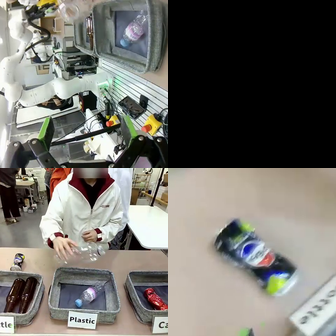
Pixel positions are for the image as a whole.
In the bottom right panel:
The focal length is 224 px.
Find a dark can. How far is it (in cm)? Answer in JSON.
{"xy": [256, 255], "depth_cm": 32.0}
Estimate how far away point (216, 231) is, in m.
0.363
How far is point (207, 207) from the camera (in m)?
0.365
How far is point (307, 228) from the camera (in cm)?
38.4
